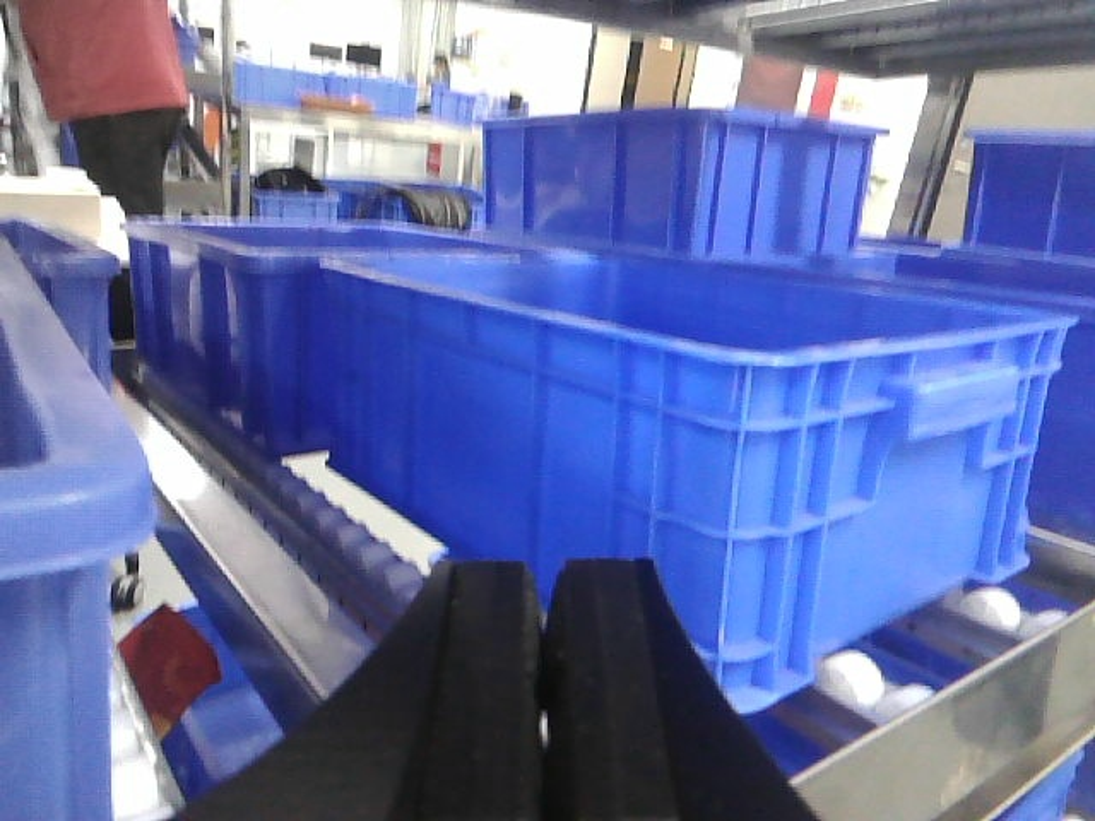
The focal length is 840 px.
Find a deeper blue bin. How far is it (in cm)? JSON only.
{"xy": [697, 183], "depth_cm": 93.1}
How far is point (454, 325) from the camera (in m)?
0.490
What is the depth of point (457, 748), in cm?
7.8
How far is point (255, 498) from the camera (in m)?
0.607
